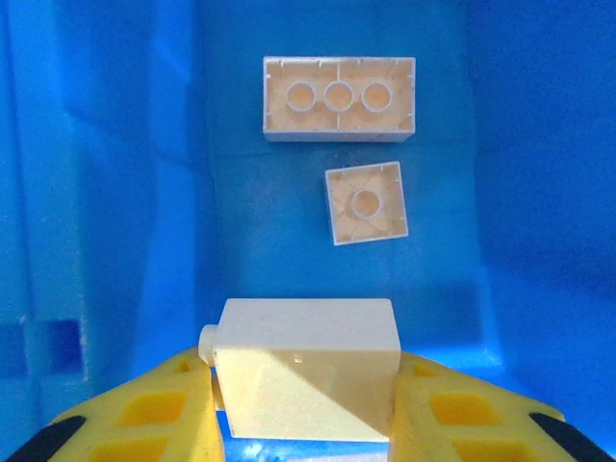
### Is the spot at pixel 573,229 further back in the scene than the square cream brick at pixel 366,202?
no

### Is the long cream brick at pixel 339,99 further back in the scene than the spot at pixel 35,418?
yes

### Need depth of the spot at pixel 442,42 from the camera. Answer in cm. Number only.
18.0

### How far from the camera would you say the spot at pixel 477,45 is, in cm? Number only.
17.8

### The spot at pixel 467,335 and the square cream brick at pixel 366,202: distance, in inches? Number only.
3.3

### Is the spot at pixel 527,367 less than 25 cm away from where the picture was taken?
yes

